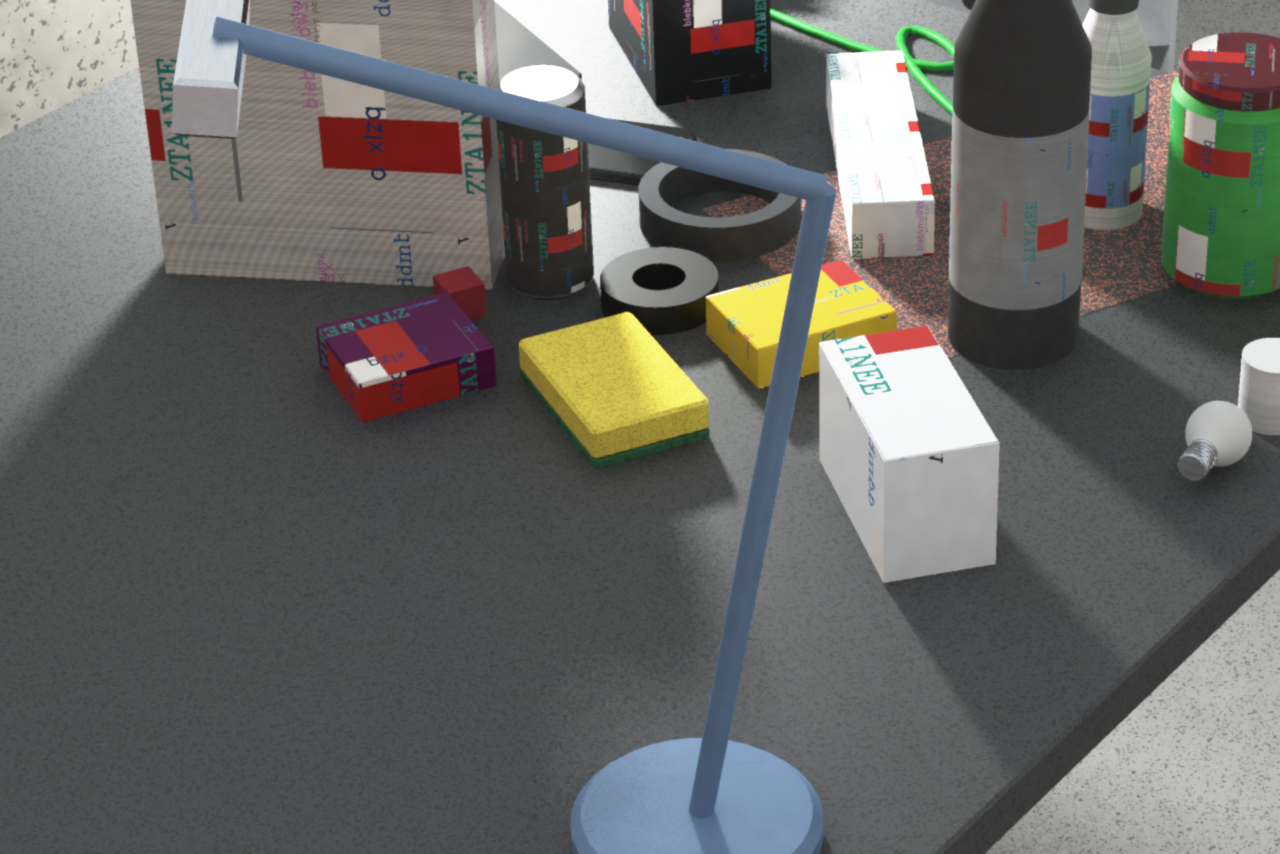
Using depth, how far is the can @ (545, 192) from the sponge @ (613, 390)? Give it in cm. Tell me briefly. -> The can @ (545, 192) and the sponge @ (613, 390) sit about 15 cm from each other.
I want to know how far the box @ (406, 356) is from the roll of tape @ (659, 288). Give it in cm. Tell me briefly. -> The straight-line distance between the box @ (406, 356) and the roll of tape @ (659, 288) is 18 cm.
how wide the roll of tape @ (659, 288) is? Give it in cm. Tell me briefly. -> The roll of tape @ (659, 288) is approximately 7 cm in width.
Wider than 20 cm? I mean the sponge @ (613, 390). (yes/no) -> No.
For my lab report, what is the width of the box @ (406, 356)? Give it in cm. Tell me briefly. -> In reality, the box @ (406, 356) is 9 cm wide.
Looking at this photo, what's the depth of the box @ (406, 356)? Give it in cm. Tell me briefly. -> Seen from the camera, the box @ (406, 356) lies at a depth of 184 cm.
